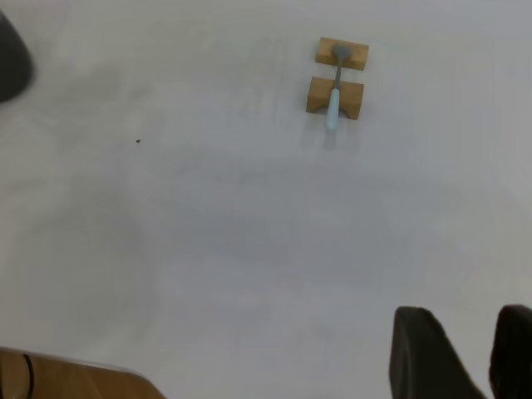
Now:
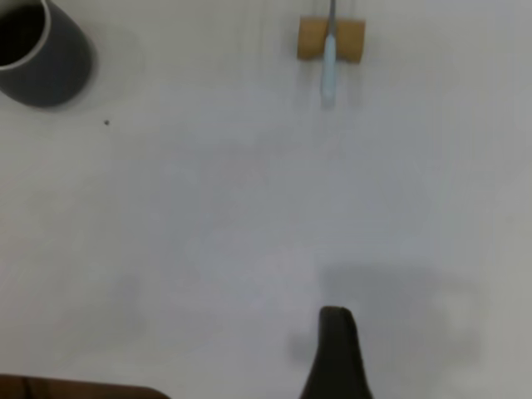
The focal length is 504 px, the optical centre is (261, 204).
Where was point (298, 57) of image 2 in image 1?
[307, 110]
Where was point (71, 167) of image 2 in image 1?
[99, 171]
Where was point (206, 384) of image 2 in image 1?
[192, 373]
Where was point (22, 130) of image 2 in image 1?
[61, 139]
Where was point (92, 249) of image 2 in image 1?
[103, 239]
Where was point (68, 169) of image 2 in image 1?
[96, 172]
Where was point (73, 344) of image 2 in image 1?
[66, 322]
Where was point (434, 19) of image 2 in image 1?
[418, 96]
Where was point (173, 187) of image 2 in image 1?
[187, 194]
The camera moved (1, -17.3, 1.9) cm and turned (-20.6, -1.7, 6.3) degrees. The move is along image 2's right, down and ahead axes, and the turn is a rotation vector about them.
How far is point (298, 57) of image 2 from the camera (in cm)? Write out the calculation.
Same point in image 1: (307, 110)
Lens distortion: small
Corrected for the turn = (307, 110) rotated by (20.6, 1.7, -6.3) degrees = (307, -108)
Disparity in y = -108 − 57 = -165 px
Pixels from centre = -108 − 204 = -312 px
Depth = (focal length × move down − pixels from centre × move ahead) ÷ disparity = (504 × (-17.3) − (-312) × 1.9) ÷ (-165) = (-8719.2 − (-592.8)) ÷ (-165) = -8126.4 ÷ (-165) = 49.3 cm
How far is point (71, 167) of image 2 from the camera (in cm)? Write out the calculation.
Same point in image 1: (99, 171)
Lens distortion: small
Corrected for the turn = (99, 171) rotated by (20.6, 1.7, -6.3) degrees = (89, -3)
Disparity in y = -3 − 167 = -170 px
Pixels from centre = -3 − 204 = -207 px
Depth = (focal length × move down − pixels from centre × move ahead) ÷ disparity = (504 × (-17.3) − (-207) × 1.9) ÷ (-170) = (-8719.2 − (-393.3)) ÷ (-170) = -8325.9 ÷ (-170) = 49.0 cm
